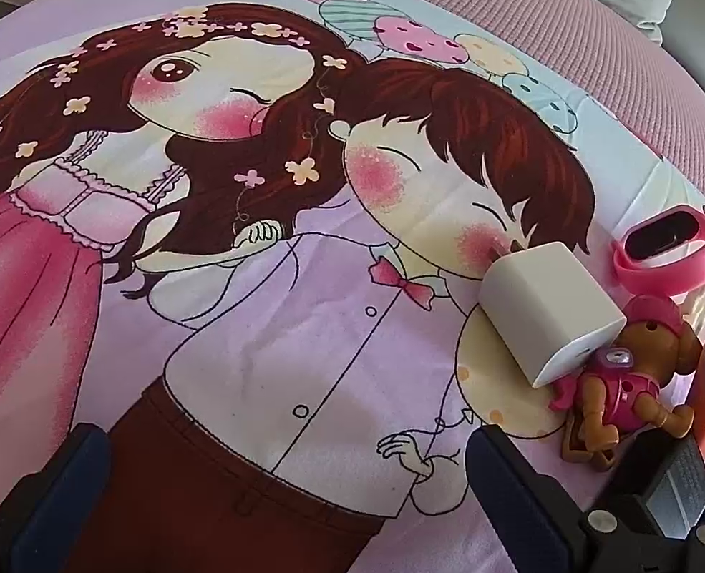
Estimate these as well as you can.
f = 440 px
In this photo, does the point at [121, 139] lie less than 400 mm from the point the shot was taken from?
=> Yep.
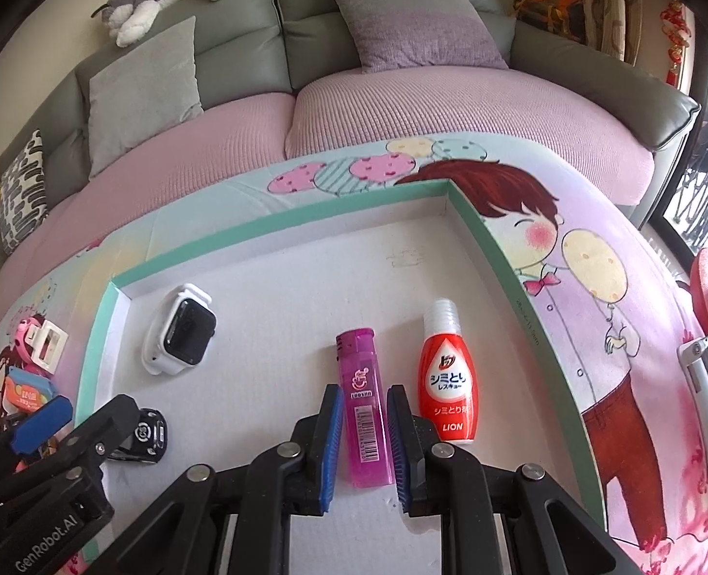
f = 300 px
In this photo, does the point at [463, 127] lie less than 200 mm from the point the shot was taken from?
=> Nope.
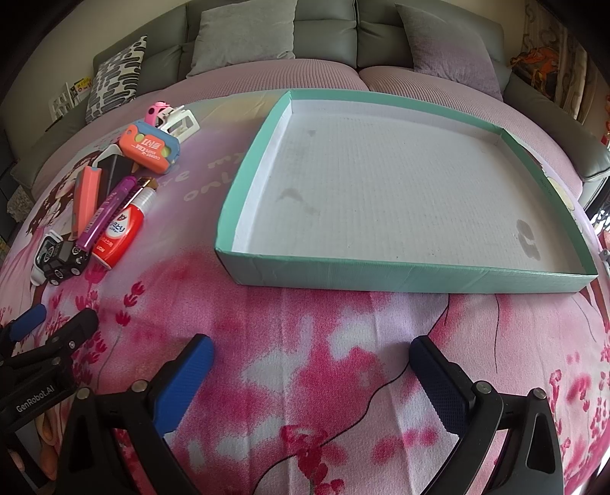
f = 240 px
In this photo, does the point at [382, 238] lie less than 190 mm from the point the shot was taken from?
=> Yep.
